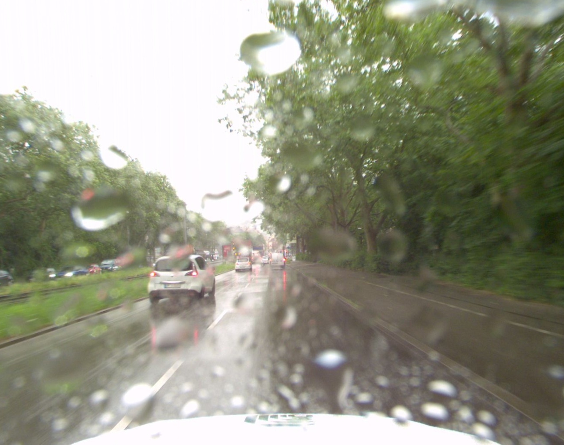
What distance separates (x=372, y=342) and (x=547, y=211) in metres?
6.23

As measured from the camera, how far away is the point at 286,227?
66.8 m

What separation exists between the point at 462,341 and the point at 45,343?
867cm

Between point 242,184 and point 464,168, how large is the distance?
38213 mm

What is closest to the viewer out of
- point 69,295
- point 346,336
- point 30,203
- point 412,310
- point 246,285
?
point 346,336

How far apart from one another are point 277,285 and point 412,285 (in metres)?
29.4

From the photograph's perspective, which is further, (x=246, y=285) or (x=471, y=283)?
(x=246, y=285)

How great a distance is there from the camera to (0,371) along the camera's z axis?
743 cm

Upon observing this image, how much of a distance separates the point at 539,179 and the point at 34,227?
51296 mm

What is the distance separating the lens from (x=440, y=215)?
17.9m

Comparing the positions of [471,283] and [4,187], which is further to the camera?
[4,187]

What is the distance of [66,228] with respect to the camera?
58910 mm

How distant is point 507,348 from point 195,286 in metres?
9.50

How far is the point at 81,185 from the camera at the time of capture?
41000 mm

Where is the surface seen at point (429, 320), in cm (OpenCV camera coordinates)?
(306, 203, 867)

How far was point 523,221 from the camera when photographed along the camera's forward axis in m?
10.8

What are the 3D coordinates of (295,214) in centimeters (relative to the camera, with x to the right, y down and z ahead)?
(177, -88, 5687)

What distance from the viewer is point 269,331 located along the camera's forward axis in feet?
27.5

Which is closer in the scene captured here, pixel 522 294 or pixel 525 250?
pixel 522 294

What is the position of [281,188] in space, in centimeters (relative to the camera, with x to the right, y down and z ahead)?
(-11, -268, 3576)

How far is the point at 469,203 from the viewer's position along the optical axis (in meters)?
14.0

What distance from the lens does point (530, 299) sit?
10442 mm

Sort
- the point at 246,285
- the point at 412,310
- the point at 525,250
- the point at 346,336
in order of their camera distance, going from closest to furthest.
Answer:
the point at 346,336 < the point at 412,310 < the point at 525,250 < the point at 246,285
